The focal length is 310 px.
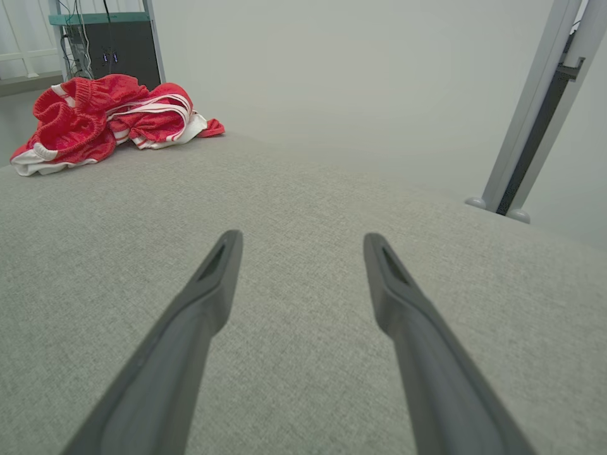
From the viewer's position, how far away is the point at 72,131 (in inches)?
15.19

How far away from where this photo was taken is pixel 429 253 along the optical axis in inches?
10.10

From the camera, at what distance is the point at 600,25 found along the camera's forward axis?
1.331 feet

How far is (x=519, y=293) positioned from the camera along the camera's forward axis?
8.78 inches

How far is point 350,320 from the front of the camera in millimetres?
197

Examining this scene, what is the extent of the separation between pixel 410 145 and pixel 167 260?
0.554 metres

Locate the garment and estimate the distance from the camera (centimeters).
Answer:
(105, 120), 40.0 centimeters

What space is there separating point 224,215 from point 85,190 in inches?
6.61

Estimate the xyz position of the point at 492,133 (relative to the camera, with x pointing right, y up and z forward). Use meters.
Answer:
(0.338, 0.170, 0.544)

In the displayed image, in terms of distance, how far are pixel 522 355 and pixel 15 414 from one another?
0.921 ft

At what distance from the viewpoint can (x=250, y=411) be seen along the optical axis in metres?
0.153

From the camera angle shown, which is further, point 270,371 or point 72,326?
point 72,326

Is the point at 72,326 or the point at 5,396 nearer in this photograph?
the point at 5,396

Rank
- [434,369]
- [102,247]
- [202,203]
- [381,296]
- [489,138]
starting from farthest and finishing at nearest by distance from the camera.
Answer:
[489,138], [202,203], [102,247], [381,296], [434,369]

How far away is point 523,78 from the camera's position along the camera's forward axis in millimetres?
483

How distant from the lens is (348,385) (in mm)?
163

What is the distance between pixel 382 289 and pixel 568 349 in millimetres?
183

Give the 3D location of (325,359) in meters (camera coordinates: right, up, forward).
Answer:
(0.012, -0.074, 0.175)
